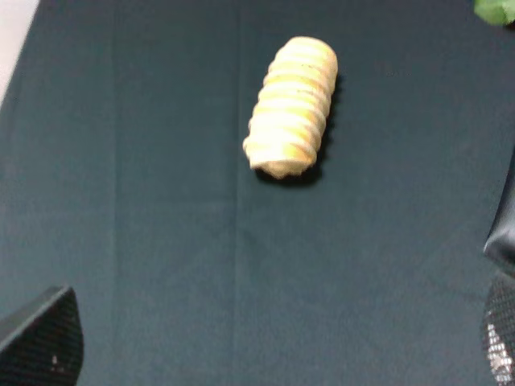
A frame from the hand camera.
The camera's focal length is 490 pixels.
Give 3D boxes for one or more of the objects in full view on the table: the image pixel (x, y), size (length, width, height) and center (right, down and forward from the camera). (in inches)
- cream spiral pastry roll: [288, 120], [5.1, 2.4, 1.8], [1.2, -2.8, 16.7] in

